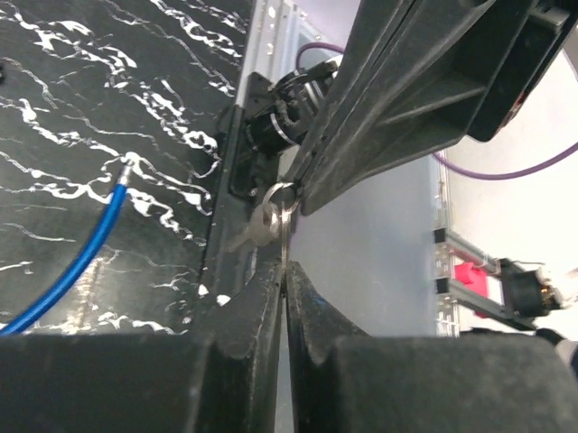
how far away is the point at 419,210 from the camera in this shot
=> Maybe 80 cm.
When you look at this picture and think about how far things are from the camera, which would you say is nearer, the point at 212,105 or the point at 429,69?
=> I'd say the point at 429,69.
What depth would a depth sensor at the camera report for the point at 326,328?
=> 8 cm or so.
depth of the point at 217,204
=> 47 cm.
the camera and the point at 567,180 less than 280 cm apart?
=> yes
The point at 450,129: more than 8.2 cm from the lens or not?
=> yes
